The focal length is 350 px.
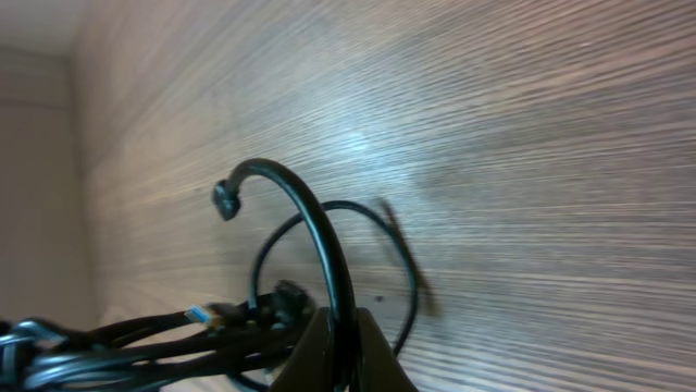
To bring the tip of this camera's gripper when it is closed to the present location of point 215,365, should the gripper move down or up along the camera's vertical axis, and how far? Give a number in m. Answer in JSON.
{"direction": "down", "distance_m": 0.051}

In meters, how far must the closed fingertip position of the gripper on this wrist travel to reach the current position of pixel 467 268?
0.12

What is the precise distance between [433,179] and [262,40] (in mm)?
201

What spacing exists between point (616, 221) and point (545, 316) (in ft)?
0.18

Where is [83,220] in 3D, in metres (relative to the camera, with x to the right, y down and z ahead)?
(-0.579, 0.056, 0.774)

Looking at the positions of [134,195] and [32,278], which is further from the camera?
[32,278]

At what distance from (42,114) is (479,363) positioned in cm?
95.1

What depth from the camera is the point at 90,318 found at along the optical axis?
0.76 meters

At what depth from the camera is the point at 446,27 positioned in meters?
0.19

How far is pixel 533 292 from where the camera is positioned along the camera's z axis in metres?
0.17

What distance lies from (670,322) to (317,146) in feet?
0.71

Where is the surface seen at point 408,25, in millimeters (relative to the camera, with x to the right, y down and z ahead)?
(38, -102, 210)

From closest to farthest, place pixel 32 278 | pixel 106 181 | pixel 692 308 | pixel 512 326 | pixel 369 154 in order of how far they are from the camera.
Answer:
pixel 692 308, pixel 512 326, pixel 369 154, pixel 106 181, pixel 32 278

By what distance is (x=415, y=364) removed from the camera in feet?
0.74

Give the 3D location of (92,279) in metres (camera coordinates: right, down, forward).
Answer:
(-0.554, 0.185, 0.769)

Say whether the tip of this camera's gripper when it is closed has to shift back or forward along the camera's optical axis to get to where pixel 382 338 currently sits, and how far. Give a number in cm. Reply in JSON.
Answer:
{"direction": "back", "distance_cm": 2.1}

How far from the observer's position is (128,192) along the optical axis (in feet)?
1.86

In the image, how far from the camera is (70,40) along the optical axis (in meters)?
0.73

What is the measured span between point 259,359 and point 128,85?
510 mm

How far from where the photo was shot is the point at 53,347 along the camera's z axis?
188 mm

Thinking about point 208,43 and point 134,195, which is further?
point 134,195

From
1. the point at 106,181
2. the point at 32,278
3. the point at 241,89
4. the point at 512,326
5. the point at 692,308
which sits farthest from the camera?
the point at 32,278

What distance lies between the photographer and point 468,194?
0.19m

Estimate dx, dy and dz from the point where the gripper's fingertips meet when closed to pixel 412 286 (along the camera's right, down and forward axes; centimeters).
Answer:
(4.3, 2.2, 12.5)

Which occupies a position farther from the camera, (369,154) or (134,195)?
(134,195)

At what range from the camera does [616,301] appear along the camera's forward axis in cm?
15.3
